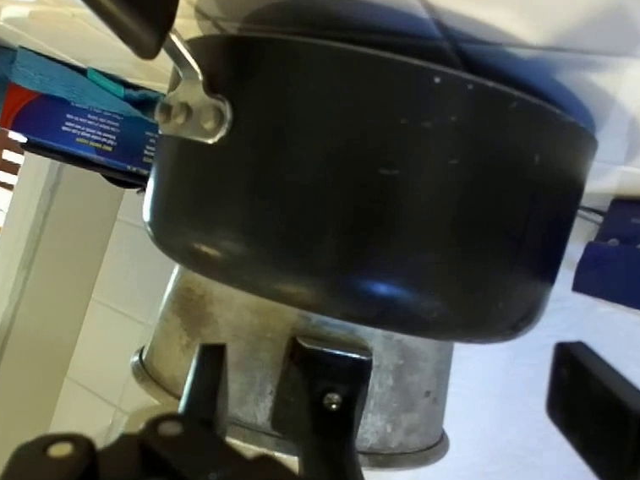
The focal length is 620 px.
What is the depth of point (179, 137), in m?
0.226
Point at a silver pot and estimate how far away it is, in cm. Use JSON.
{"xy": [210, 314], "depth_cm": 24.5}
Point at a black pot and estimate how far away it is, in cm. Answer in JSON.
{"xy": [371, 199], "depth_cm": 20.1}
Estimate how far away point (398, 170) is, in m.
0.200
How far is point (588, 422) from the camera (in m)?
0.142
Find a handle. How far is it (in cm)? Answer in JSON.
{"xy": [131, 2], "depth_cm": 19.5}
